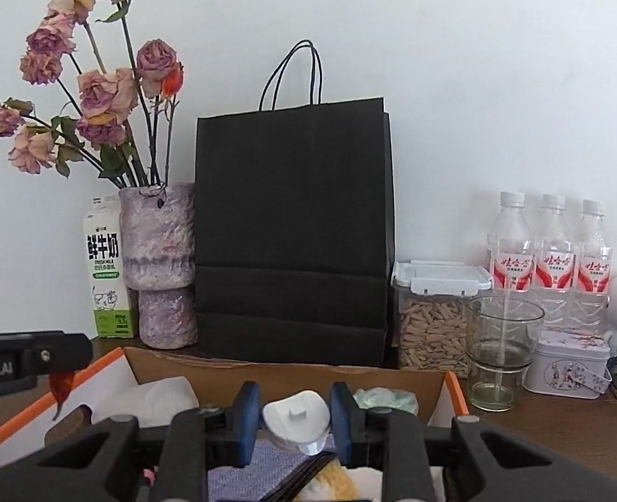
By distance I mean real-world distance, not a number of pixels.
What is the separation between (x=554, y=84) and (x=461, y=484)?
1.918 feet

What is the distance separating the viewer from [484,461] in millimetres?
64

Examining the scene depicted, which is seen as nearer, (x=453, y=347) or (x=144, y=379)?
(x=144, y=379)

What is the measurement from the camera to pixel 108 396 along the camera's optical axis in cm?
34.0

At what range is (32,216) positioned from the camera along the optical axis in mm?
767

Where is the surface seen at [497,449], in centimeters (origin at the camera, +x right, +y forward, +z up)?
(4.2, 7.4, -4.2)

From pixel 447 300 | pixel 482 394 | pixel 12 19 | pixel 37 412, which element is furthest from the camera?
pixel 12 19

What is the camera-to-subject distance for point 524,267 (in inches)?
18.09

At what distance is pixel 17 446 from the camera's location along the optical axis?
219 millimetres

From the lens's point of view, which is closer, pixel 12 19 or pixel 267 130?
pixel 267 130

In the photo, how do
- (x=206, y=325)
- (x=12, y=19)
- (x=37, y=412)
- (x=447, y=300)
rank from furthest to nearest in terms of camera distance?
(x=12, y=19), (x=206, y=325), (x=447, y=300), (x=37, y=412)

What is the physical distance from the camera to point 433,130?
525mm

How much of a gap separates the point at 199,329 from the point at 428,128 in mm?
423

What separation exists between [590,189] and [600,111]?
0.119 meters

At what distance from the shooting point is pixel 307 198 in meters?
0.473

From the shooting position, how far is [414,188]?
545 millimetres

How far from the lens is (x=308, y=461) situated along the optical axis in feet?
0.714

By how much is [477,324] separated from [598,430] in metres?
0.185

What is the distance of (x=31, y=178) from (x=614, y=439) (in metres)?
1.110

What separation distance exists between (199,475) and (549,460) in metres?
0.069

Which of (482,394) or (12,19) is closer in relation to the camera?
(482,394)

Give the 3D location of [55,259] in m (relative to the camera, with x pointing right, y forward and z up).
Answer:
(-0.553, 0.759, -0.006)

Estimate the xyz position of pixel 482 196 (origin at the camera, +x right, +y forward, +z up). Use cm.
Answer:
(24.0, 52.0, 8.0)
